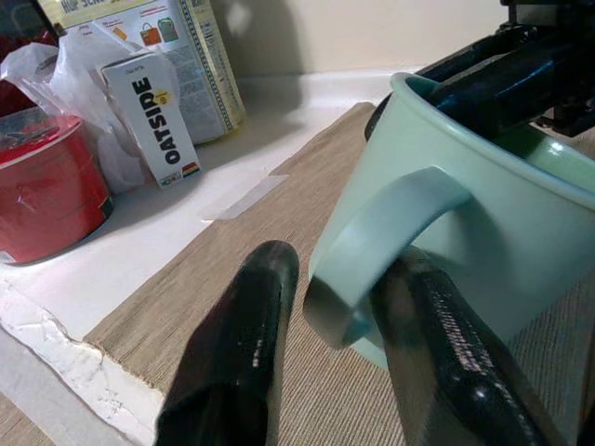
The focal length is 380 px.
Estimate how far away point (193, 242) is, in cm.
27.3
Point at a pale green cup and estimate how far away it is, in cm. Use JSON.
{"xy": [503, 218], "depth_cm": 9.6}
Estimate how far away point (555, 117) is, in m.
0.152
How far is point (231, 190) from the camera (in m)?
0.327
